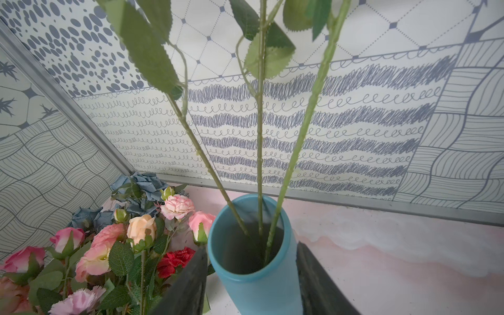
the red carnation at (176,258) along-axis offset from fingertips (centimeters):
13
the blue vase at (263,292) separation from fingertips (centimeters):
6
L/R of the red carnation at (176,258) w.r.t. gripper:
left
Fingers up or down in cam image for the red carnation at (176,258):
down
